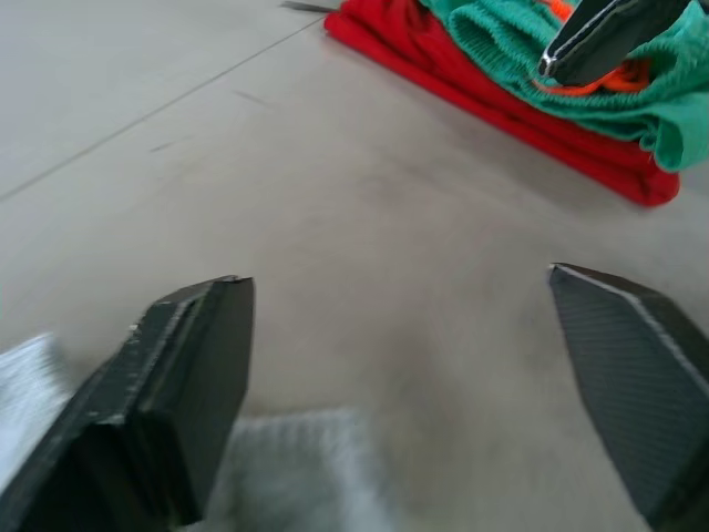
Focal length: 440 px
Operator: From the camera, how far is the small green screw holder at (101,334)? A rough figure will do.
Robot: not in view
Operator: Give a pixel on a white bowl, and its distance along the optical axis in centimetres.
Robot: not in this picture
Operator: At what distance from the camera does the spot at pixel (188,478) appear? A rough figure will do.
Robot: 6 centimeters
Operator: What depth does the camera see the folded red t-shirt at (487,94) at? A rough figure will do.
Robot: 25 centimeters
Operator: please estimate depth for the spot at pixel (324,83)
A rough figure will do.
Robot: 23 centimeters
